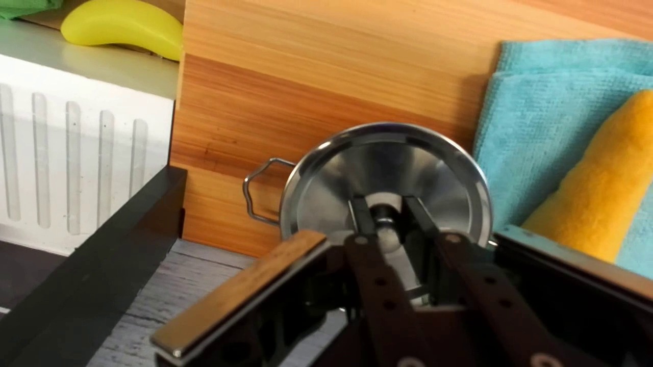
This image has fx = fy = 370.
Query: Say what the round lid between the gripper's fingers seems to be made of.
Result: shiny metal
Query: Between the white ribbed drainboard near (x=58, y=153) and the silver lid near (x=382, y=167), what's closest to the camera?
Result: silver lid
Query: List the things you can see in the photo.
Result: I can see a lidded pot, a turquoise cloth, a fuzzy orange-yellow object, a yellow banana, a white ribbed rack, something green in the corner, a wooden surface and a black gripper.
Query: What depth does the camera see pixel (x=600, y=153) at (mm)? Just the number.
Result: 169
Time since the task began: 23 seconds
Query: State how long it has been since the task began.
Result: It has been 23 seconds since the task began.
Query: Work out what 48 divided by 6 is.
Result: eight
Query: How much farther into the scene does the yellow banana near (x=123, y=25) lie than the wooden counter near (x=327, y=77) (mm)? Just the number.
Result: 72
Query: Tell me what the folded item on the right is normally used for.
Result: wiping and drying things
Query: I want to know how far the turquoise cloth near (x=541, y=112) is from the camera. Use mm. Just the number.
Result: 180
